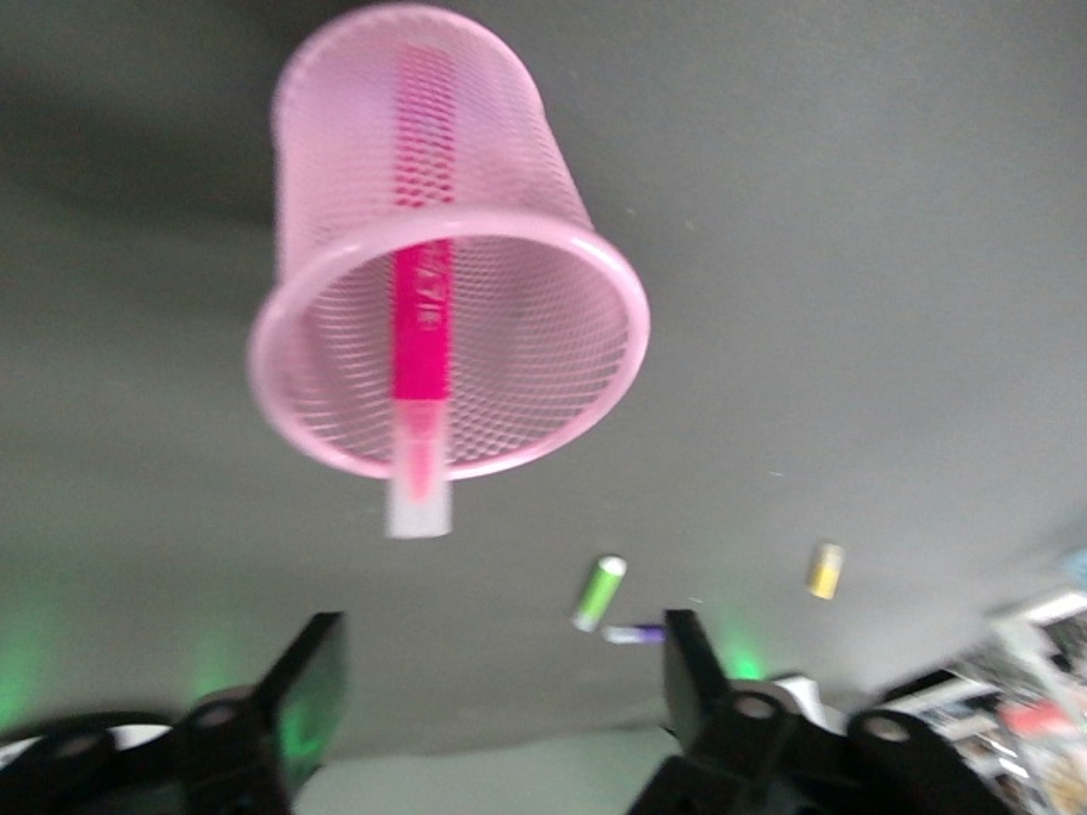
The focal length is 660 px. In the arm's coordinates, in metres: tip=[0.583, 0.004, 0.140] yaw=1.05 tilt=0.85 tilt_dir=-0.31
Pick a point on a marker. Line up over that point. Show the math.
Marker: at (608, 569)
Spot straight below the gripper: (431, 286)
Gap right in the image ~ 0.090 m
Gap up in the image ~ -0.306 m
Image right, in the arm's axes = (cos(yaw), sin(yaw)) = (cos(1.05), sin(1.05)) = (0.498, 0.867)
Image up, in the arm's axes = (-sin(yaw), cos(yaw)) = (-0.867, 0.498)
Move = gap right * image right + gap up * image up = 0.090 * (0.498, 0.867) + (-0.306) * (-0.867, 0.498) = (0.310, -0.074) m
Target = tip + move = (0.583, 0.004) + (0.310, -0.074) = (0.893, -0.070) m
Length of the move = sqrt(0.310**2 + (-0.074)**2) = 0.319 m
Lined up to begin with (within 0.02 m)? 0.319 >= 0.02, so no
